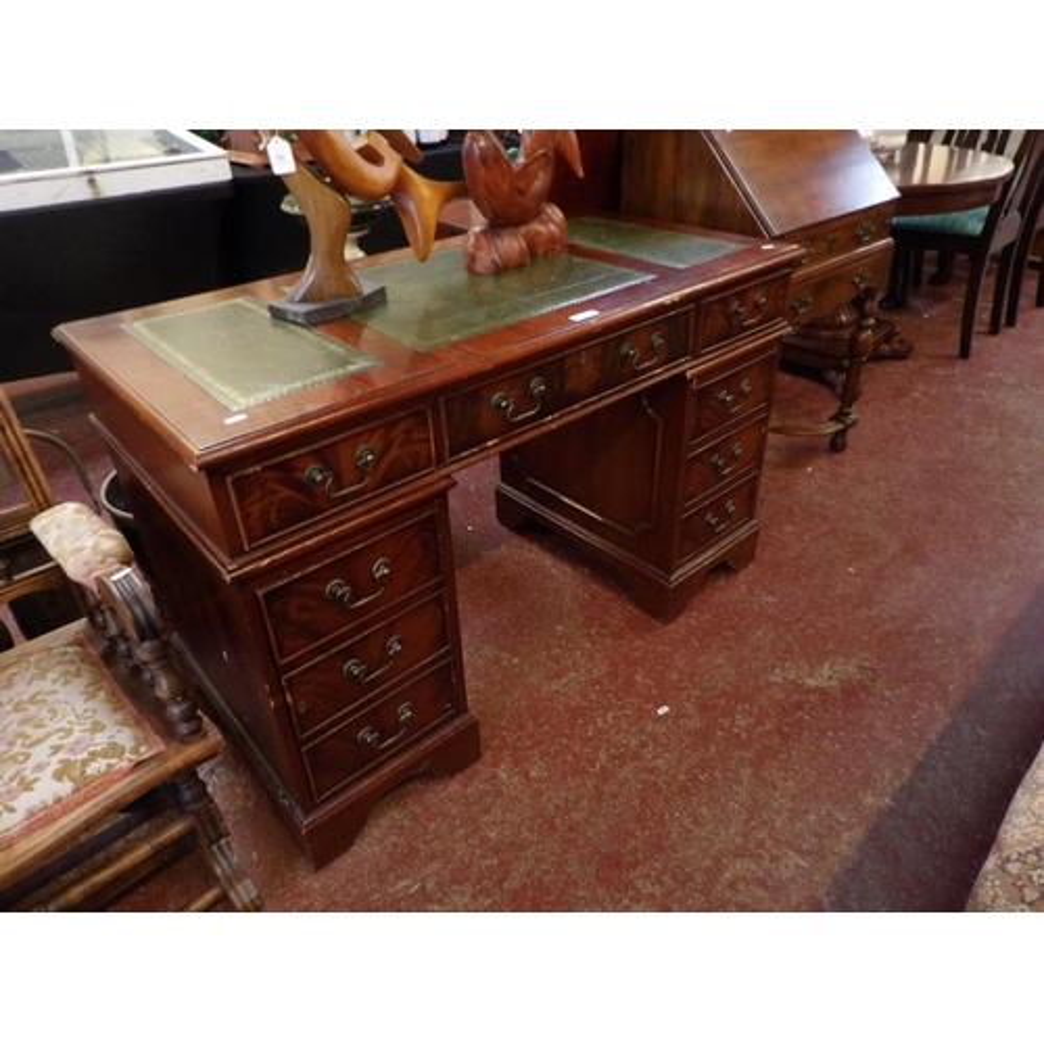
Question: the abstract wood carving near [333, 214] how wide
Report lengths in metres. Roughly is fine. Digits only.
Answer: 0.4

Question: Quick check: width of the carved duck figure, in metres? Roughly is fine. Digits only.
Answer: 0.2

Question: Please report the distance between the lens and the abstract wood carving near [333, 214]. Report lengths in metres. Roughly is fine. Digits only.
Answer: 1.8

